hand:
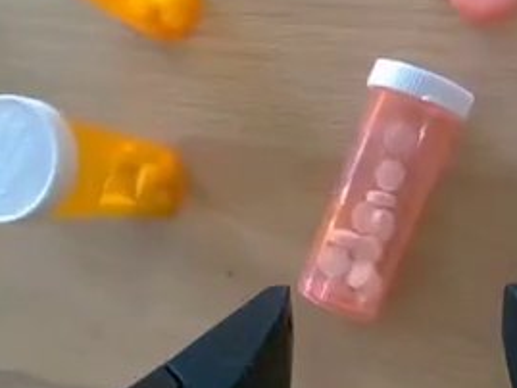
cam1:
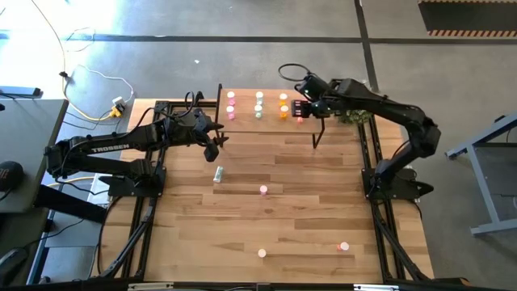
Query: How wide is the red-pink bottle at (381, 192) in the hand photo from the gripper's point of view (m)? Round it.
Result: 0.02m
